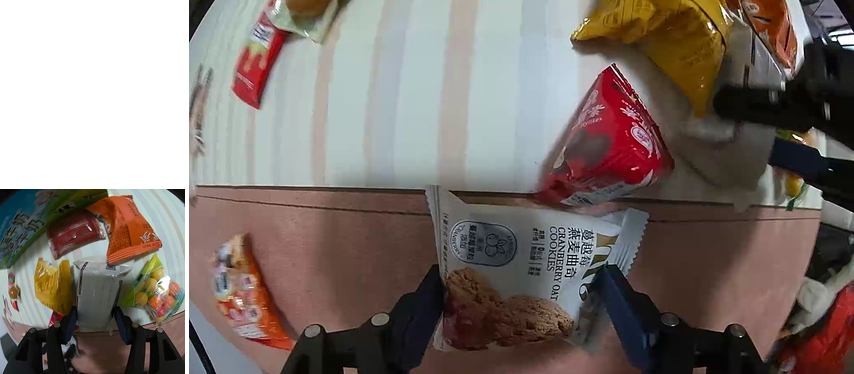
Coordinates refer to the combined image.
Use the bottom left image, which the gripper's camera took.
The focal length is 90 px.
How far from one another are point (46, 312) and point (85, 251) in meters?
0.16

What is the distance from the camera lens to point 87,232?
4.26 inches

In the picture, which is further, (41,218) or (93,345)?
(93,345)

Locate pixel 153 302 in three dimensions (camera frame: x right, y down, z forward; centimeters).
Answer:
(8.0, 2.7, 9.3)

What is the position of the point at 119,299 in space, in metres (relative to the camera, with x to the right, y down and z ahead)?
(0.041, 0.027, 0.127)

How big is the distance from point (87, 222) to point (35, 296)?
190mm

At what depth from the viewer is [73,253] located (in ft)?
0.43

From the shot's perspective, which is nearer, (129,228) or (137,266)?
(129,228)

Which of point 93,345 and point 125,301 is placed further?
point 93,345

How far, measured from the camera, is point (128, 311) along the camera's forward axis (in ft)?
0.42

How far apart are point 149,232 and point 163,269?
0.171ft

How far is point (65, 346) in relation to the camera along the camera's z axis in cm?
15.5

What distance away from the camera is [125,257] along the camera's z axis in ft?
0.30

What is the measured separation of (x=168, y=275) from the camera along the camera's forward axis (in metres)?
0.09

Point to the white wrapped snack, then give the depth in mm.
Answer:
(96, 294), 94 mm

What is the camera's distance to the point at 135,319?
12.6 cm

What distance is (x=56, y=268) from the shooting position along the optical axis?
131 millimetres

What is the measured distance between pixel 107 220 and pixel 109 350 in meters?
0.24
